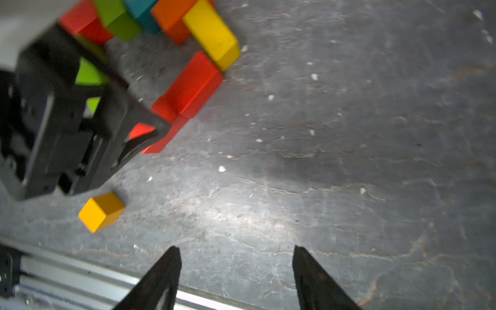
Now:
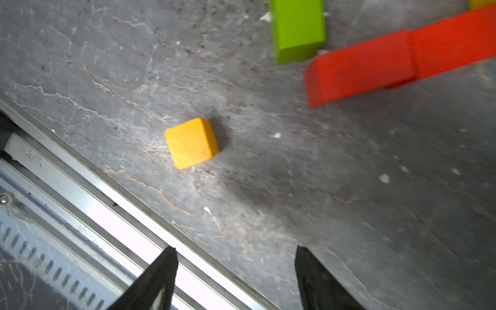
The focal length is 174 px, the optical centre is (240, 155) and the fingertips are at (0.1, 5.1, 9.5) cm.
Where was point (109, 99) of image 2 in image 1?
[60, 208]
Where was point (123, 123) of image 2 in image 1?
[71, 218]
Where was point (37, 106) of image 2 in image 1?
[27, 233]
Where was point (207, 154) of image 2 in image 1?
[103, 215]
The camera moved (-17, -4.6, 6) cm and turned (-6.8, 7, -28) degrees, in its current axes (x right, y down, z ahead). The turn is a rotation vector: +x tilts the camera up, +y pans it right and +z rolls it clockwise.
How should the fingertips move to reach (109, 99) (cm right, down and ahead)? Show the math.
Same point in image 1: (60, 208)
Lens distortion: small
Corrected for the turn = (60, 208) rotated by (6.8, -7, 28) degrees = (10, 84)
Disparity in x = 10 - 109 = -99 px
Pixels from centre = 10 - 240 = -230 px
Depth = (focal length × move right - pixels from centre × move ahead) / disparity = (174 × (-17) - (-230) × 6) / (-99) = (-2958 - (-1380)) / (-99) = -1578 / (-99) = 15.9 cm
Right of the camera ≈ -11.9 cm
Down from the camera ≈ -4.8 cm
From the fingertips = (right, down, depth) - fingertips = (-11.9, -4.8, 15.9) - (0.1, 5.1, 9.5) = (-12.0, -9.9, 6.4) cm
Between the fingers? no
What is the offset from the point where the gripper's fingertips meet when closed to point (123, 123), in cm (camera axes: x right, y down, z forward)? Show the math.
Same point in image 1: (71, 218)
Lens distortion: small
Corrected for the turn = (71, 218) rotated by (6.8, -7, 28) degrees = (19, 101)
Disparity in x = 19 - 123 = -104 px
Pixels from centre = 19 - 240 = -221 px
Depth = (focal length × move right - pixels from centre × move ahead) / disparity = (174 × (-17) - (-221) × 6) / (-104) = (-2958 - (-1326)) / (-104) = -1632 / (-104) = 15.7 cm
Right of the camera ≈ -10.6 cm
Down from the camera ≈ -2.7 cm
From the fingertips = (right, down, depth) - fingertips = (-10.6, -2.7, 15.7) - (0.1, 5.1, 9.5) = (-10.7, -7.8, 6.2) cm
Between the fingers? no
